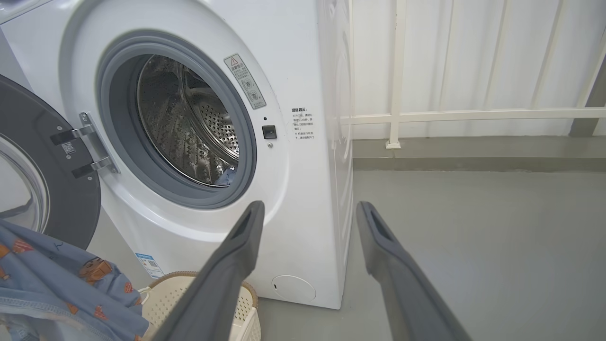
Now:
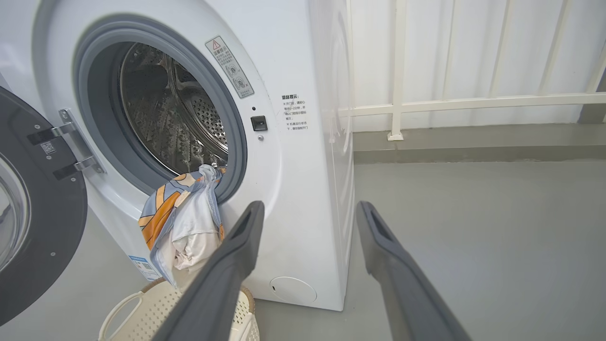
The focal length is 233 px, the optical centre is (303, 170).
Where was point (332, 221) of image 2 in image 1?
[332, 223]
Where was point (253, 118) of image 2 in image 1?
[263, 127]
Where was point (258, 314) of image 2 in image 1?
[260, 311]
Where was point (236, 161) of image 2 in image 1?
[245, 166]
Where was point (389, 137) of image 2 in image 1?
[387, 145]
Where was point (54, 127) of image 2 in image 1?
[74, 128]
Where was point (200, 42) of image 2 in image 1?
[219, 58]
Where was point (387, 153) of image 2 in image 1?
[385, 160]
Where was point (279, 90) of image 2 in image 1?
[289, 104]
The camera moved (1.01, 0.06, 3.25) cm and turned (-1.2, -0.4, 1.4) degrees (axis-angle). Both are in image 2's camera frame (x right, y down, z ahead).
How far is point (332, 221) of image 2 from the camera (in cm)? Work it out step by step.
Match in image 1: (332, 223)
Lens distortion: small
Corrected for the turn = (332, 223) rotated by (1.2, 0.4, -1.4) degrees = (335, 217)
Disparity in y = 217 − 221 = -4 px, too small to triangulate
Estimated depth ≈ 36.7 cm
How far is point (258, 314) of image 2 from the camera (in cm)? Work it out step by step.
Match in image 1: (260, 311)
Lens distortion: small
Corrected for the turn = (260, 311) rotated by (1.2, 0.4, -1.4) degrees = (266, 305)
Disparity in y = 305 − 314 = -9 px, too small to triangulate
Estimated depth ≈ 53.0 cm
